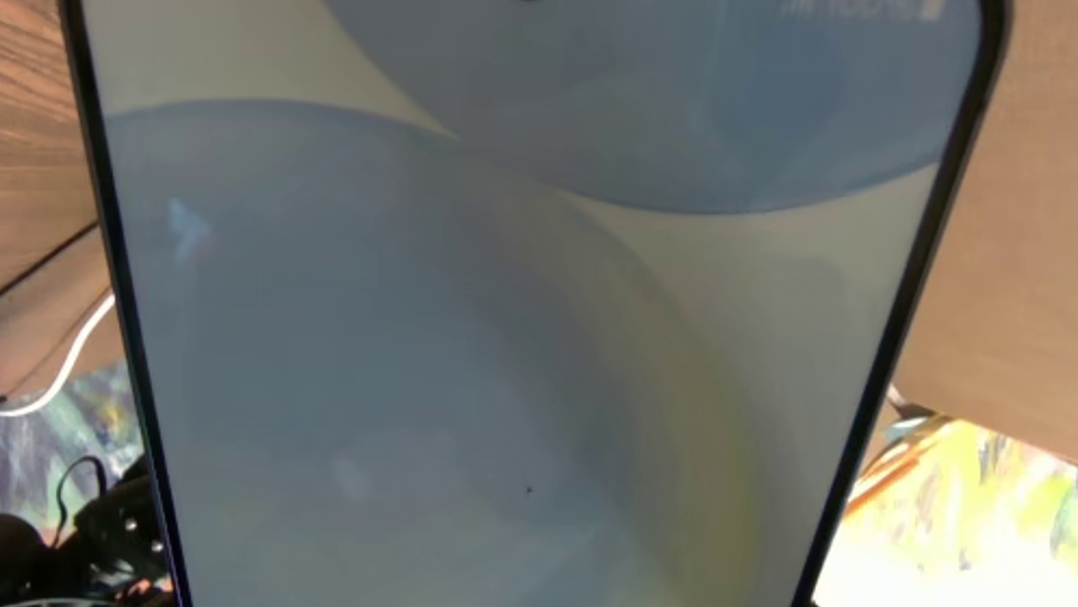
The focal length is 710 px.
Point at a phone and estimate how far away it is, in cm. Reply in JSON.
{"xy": [525, 224], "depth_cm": 6.7}
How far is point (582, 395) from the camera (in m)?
0.074
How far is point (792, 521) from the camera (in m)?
0.079
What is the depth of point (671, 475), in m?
0.077
